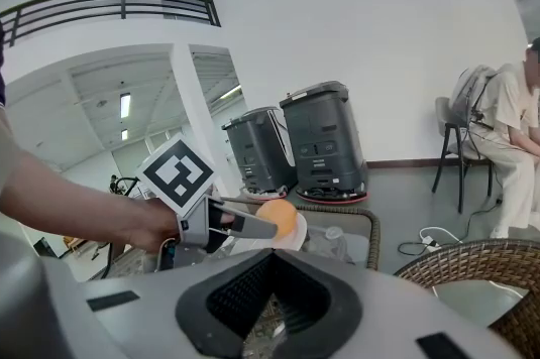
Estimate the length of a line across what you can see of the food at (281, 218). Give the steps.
Physical size: about 6.1 cm
Opposite edges: (267, 202), (292, 231)
Size in the image = sqrt((292 - 267)^2 + (231 - 202)^2) = 38 px
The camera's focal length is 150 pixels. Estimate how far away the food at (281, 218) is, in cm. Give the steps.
Distance = focal length * physical size / size in the image = 150 * 6.1 / 38 = 24.1 cm
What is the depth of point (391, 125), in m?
1.41
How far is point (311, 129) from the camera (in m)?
1.21
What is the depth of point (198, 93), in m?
1.69
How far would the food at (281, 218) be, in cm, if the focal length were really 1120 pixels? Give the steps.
Distance = focal length * physical size / size in the image = 1120 * 6.1 / 38 = 179.8 cm
